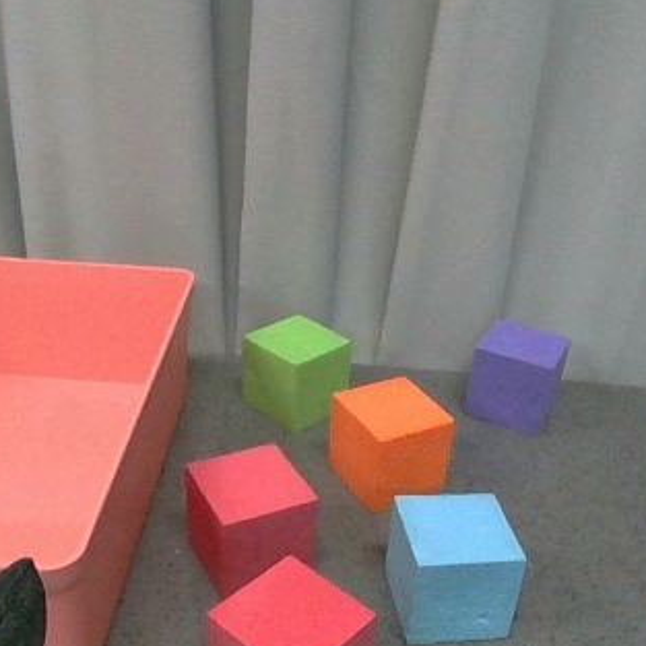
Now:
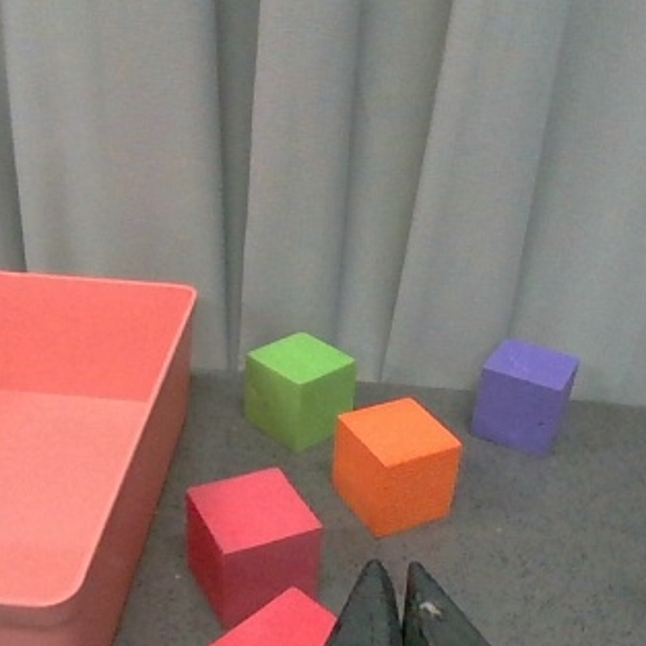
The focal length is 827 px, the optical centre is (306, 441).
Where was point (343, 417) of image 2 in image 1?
[339, 396]
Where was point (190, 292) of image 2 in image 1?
[189, 276]
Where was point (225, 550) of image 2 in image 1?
[225, 521]
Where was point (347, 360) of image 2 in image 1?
[343, 341]
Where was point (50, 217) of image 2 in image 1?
[50, 204]
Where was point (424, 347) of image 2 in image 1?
[418, 330]
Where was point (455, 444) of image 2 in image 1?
[448, 420]
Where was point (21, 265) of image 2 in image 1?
[22, 252]
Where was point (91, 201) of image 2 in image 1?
[90, 188]
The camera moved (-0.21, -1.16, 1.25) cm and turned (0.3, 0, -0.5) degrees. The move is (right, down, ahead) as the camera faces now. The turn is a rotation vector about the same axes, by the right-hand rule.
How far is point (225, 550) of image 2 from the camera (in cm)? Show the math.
Match in image 1: (225, 521)
Lens distortion: small
Corrected for the turn = (225, 521) rotated by (-0.3, 0, 0.5) degrees = (224, 525)
Shift in y = 525 - 550 = -25 px
Pixels from centre = 525 - 441 = 84 px
Depth = (focal length * move down - pixels from centre * move ahead) / shift = (827 * (-1.16) - 84 * 1.25) / (-25) = (-959.32 - 105) / (-25) = -1064.32 / (-25) = 42.6 cm
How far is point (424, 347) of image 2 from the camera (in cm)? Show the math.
Match in image 1: (418, 330)
Lens distortion: small
Corrected for the turn = (418, 330) rotated by (-0.3, 0, 0.5) degrees = (419, 335)
Shift in y = 335 - 347 = -12 px
Pixels from centre = 335 - 441 = -106 px
Depth = (focal length * move down - pixels from centre * move ahead) / shift = (827 * (-1.16) - (-106) * 1.25) / (-12) = (-959.32 - (-132.5)) / (-12) = -826.82 / (-12) = 68.9 cm
